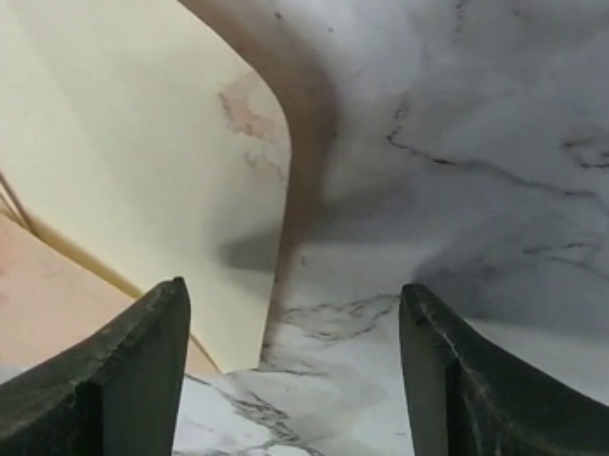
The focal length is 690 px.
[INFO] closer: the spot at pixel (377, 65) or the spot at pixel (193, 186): spot at pixel (377, 65)
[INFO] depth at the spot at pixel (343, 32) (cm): 12
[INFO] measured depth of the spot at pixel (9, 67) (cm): 16
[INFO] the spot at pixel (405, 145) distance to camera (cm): 13
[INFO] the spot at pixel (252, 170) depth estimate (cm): 15
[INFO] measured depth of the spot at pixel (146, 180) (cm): 16
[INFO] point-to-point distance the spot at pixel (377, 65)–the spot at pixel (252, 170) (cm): 4
